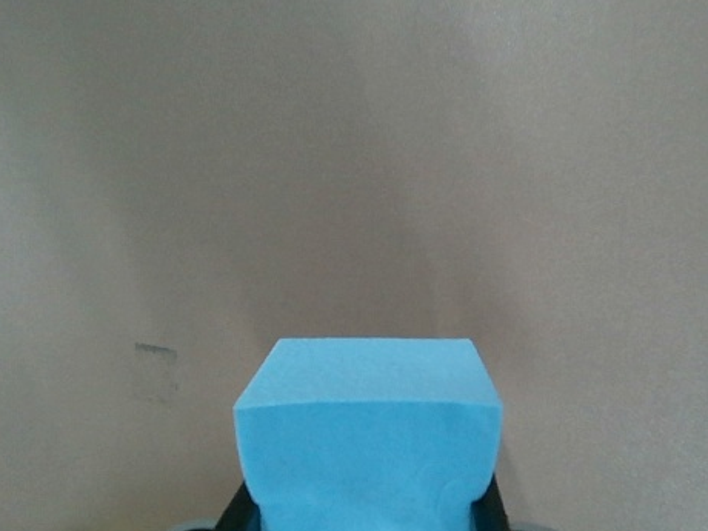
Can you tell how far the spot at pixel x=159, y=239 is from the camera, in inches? 10.1 inches
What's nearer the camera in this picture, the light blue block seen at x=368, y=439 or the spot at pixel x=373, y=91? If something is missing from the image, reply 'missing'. The light blue block seen at x=368, y=439
